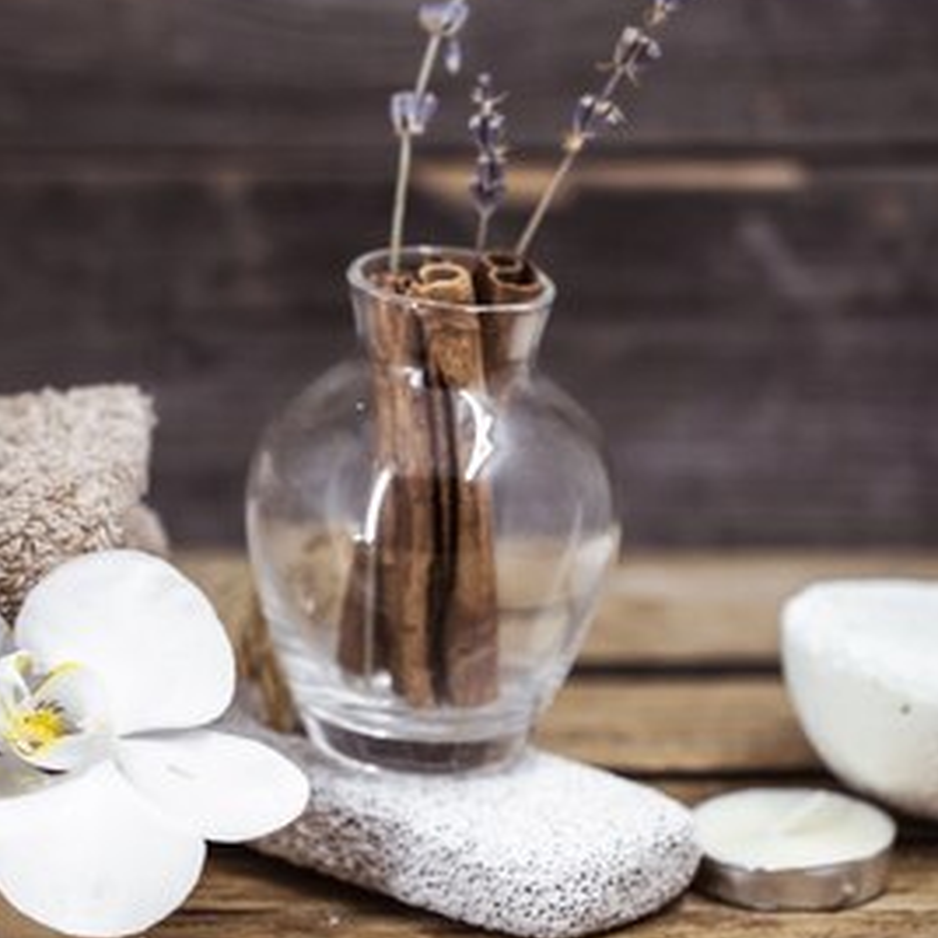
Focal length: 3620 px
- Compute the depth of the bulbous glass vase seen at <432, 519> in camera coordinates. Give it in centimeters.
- 71.3 centimeters
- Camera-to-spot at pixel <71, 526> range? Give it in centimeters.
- 71.1 centimeters
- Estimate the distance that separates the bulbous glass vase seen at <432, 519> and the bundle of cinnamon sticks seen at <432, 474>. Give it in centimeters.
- 0.9 centimeters
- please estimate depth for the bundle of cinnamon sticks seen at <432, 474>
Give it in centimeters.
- 71.3 centimeters
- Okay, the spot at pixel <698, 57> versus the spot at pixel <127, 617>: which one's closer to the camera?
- The spot at pixel <127, 617>
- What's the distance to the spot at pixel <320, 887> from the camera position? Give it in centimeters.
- 73.4 centimeters
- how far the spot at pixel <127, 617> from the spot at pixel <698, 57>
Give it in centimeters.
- 32.9 centimeters
